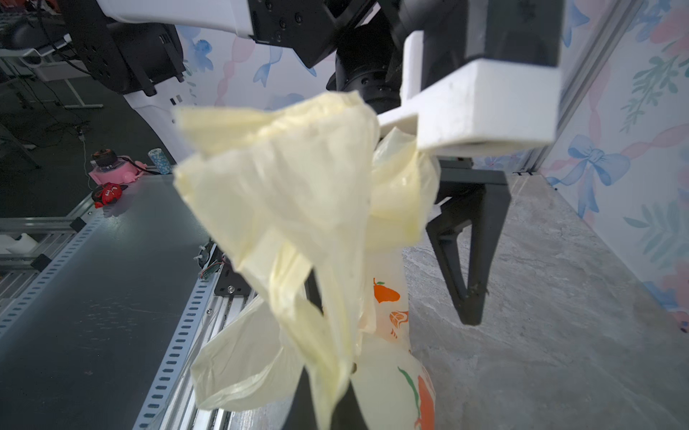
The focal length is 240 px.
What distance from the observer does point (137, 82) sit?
27.6cm

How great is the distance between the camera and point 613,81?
50.2cm

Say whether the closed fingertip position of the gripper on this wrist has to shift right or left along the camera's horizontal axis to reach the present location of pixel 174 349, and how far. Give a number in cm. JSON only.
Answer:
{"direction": "left", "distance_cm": 27.1}

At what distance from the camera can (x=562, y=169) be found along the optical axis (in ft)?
2.02

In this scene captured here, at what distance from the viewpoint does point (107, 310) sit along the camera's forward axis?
0.47m

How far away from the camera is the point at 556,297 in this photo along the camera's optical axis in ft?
1.42

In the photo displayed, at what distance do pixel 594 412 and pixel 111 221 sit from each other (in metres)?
1.02

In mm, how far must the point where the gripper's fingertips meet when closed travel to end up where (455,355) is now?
387

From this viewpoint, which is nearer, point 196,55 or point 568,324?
point 568,324

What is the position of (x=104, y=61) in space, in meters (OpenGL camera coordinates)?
(-0.242, 0.156, -0.261)

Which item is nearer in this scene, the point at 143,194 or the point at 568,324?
the point at 568,324

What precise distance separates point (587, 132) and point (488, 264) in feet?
2.24

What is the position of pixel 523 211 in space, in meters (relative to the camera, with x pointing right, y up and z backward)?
(0.462, 0.008, -0.573)

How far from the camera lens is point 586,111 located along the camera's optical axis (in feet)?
1.82

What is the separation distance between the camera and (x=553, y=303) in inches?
16.84

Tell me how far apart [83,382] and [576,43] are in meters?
1.12

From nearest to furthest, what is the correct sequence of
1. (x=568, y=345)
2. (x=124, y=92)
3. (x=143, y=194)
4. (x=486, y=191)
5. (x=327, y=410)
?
(x=327, y=410), (x=486, y=191), (x=124, y=92), (x=568, y=345), (x=143, y=194)

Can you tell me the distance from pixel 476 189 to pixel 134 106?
381 millimetres

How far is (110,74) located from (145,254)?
420 millimetres

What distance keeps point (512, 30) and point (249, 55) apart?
0.61 metres

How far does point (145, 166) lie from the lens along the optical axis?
788mm

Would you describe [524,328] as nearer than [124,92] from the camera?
No

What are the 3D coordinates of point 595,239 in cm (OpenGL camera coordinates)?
(56.4, -4.9, -50.9)

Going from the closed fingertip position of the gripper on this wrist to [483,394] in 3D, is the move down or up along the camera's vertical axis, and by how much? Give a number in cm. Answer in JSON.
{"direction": "down", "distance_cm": 19.3}

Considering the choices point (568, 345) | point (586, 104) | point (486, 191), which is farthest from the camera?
point (586, 104)

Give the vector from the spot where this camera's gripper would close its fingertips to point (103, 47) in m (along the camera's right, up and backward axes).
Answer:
(-0.234, 0.214, -0.154)

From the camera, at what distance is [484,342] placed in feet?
1.29
